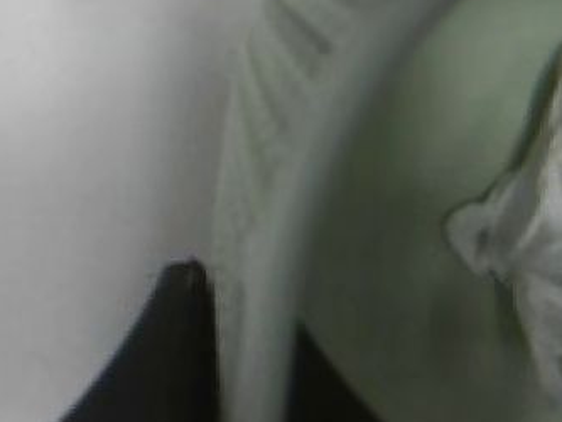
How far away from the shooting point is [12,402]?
21.6cm

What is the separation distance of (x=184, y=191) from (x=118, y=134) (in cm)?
2.2

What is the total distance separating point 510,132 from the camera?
189mm

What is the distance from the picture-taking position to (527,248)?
190mm

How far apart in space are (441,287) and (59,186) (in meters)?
0.09

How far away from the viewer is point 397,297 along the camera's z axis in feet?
0.64

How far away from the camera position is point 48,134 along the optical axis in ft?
0.64

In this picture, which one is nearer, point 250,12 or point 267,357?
point 267,357

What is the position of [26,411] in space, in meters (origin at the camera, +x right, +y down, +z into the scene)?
(-0.066, 0.051, 0.218)

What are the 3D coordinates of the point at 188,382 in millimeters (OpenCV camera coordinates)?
(-10, 18, 90)

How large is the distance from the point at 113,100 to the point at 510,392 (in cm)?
11.4

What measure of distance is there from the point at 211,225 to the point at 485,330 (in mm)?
68

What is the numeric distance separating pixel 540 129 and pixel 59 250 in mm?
116

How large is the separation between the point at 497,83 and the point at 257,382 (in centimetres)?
11.8

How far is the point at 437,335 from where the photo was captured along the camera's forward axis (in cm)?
19.9

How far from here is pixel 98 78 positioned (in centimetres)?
19.2

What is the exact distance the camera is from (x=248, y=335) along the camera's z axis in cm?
9.8

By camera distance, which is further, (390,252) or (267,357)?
(390,252)

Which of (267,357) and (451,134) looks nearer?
(267,357)

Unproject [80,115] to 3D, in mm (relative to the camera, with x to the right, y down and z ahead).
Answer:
(-48, -22, 194)

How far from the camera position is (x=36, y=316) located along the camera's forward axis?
8.24 inches
